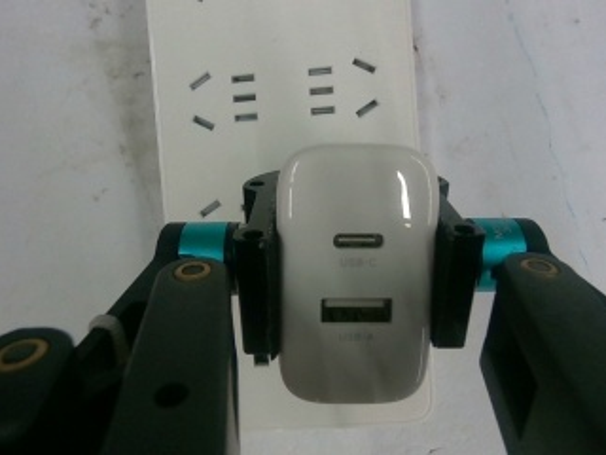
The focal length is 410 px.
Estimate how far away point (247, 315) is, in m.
0.091
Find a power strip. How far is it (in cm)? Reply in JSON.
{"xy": [285, 74], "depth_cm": 13.0}
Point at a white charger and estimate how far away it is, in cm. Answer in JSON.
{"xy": [356, 198], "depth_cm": 9.1}
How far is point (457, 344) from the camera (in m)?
0.095
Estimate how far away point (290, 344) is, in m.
0.096
